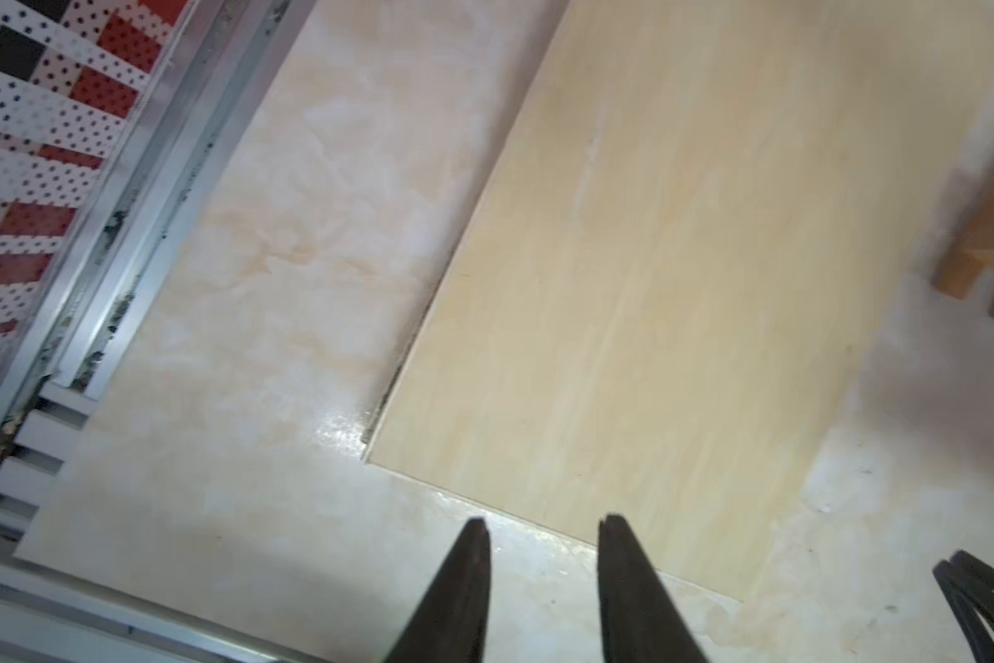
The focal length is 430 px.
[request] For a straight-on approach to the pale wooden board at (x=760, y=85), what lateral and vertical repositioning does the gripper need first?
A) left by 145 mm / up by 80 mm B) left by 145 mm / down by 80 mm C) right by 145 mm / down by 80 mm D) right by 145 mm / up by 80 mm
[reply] D
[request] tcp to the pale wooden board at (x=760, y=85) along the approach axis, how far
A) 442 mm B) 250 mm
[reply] B
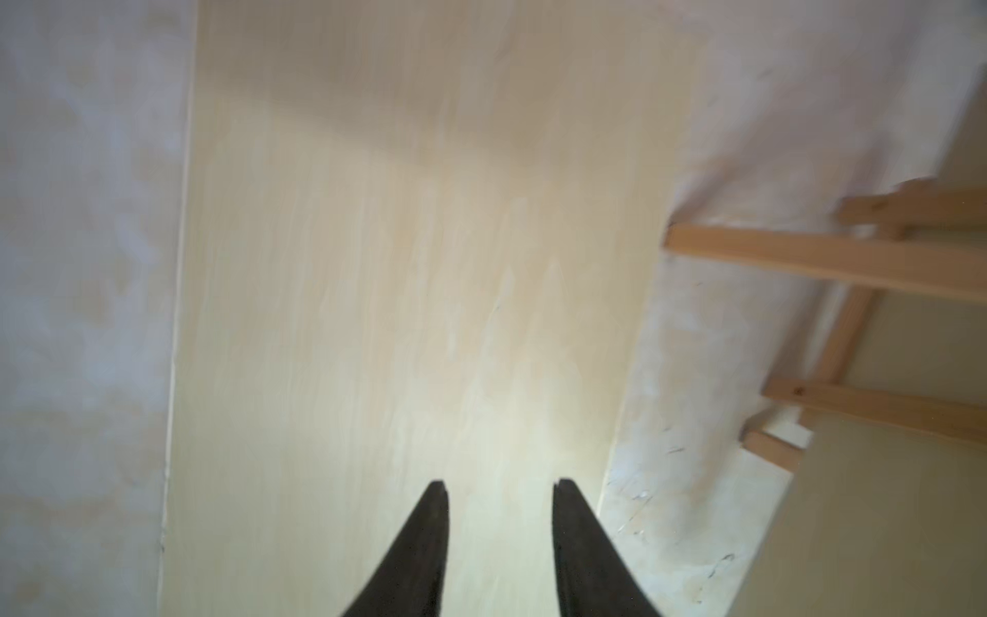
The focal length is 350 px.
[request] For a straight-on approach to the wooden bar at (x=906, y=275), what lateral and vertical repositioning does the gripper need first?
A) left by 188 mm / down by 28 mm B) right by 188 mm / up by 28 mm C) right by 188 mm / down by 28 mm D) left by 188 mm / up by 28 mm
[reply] B
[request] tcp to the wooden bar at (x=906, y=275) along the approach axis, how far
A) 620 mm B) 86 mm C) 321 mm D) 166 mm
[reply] B
